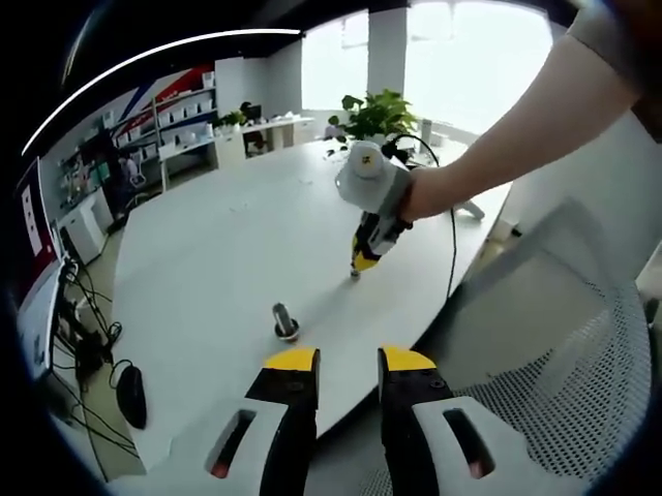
Give me the range from the camera to pixel 439,328. I need it in mm. Number only. 312
Report the depth value at the stud at 282,321. I need it in mm. Number only. 267
Which is at a greater distance from the camera, pixel 445,84 or pixel 337,229? pixel 445,84
Does pixel 260,205 or pixel 310,66 sit farther from the camera? pixel 310,66
I need the actual distance from pixel 310,66 to the stud at 282,321, not the on-screen one. I need it in mm. Number only. 4627
Checking: how far is pixel 284,221 from my camera right now in mm? Number only. 539
How far away does pixel 348,425 sit from the point where this was shot in mm? Number only. 211
